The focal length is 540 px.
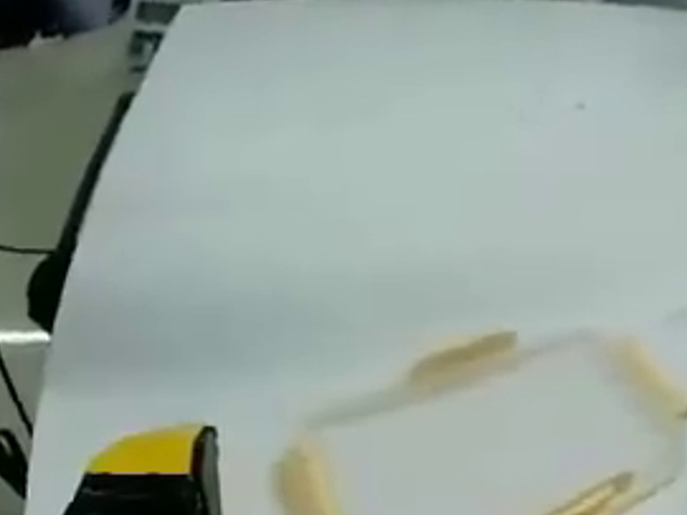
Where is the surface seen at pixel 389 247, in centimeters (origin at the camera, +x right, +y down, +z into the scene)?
(3.1, -0.7, 36.5)

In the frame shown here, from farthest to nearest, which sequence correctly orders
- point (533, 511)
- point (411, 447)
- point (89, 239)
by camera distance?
point (89, 239) > point (411, 447) > point (533, 511)

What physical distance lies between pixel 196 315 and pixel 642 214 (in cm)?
33.9

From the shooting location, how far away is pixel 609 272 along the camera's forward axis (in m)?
0.331

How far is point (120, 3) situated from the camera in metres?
3.483

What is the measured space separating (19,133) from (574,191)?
9.211 feet

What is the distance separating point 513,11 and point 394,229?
777mm

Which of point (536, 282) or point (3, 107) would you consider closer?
point (536, 282)

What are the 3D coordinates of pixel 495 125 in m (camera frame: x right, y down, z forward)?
(0.151, -0.131, 0.512)

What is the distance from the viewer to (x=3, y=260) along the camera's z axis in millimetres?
1672

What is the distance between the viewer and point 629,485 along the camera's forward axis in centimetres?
19.3

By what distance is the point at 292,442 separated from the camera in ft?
0.817

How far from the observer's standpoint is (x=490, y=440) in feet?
0.798

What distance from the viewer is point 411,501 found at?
0.222 m

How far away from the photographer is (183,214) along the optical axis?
1.310 ft

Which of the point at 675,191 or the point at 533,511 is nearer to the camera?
the point at 533,511

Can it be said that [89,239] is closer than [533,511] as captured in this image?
No

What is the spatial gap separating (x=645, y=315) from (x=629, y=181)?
0.174 metres

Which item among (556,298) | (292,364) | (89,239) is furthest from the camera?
(89,239)

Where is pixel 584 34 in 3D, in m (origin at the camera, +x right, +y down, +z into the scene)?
(0.416, -0.389, 0.818)

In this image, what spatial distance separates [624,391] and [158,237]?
319 mm

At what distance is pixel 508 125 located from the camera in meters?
0.512

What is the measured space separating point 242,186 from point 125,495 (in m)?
0.355
